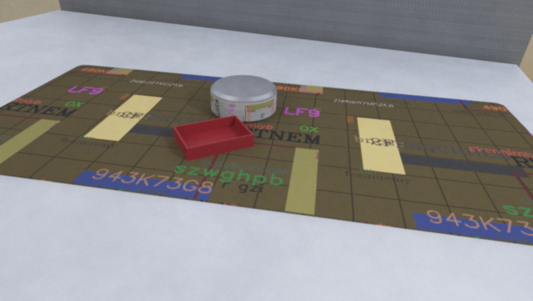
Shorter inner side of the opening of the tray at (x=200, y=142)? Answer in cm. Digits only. 5
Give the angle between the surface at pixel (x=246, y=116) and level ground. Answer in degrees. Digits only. 90
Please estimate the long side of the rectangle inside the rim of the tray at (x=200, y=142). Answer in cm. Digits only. 7
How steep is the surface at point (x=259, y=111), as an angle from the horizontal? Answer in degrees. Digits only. 90
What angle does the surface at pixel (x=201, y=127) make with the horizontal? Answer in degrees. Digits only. 90
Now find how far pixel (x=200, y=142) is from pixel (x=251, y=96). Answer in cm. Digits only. 8
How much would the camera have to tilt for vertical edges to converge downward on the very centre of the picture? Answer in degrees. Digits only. 58
